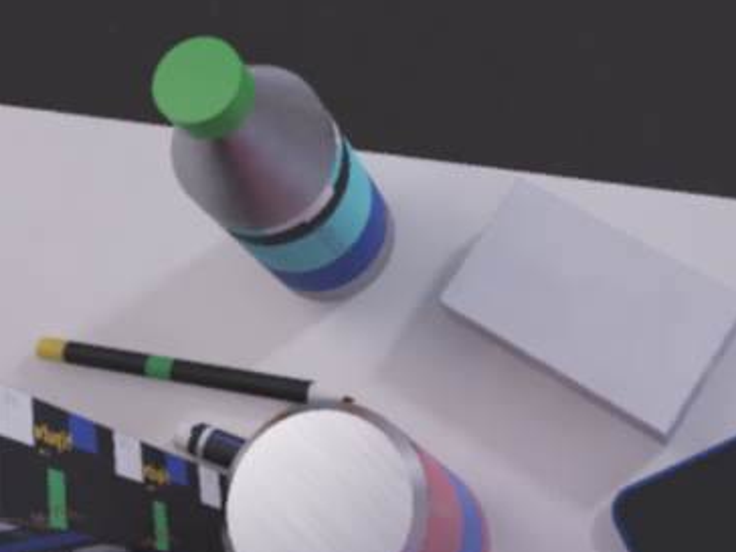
- closer to viewer the bottle near (273, 170) vs the pen near (185, 371): the bottle
- real distance the spot at (639, 512) to the pen near (185, 371): 0.196 meters
- distance to the spot at (286, 393) minus distance to the spot at (144, 484): 0.077 meters
- the spot at (146, 75) to the bottle near (273, 170) straight line: 1.231 meters
- the spot at (629, 255) camera range: 0.453 meters
- true distance the spot at (629, 255) to the spot at (286, 393): 0.150 meters
- camera range to the spot at (639, 512): 0.440 meters
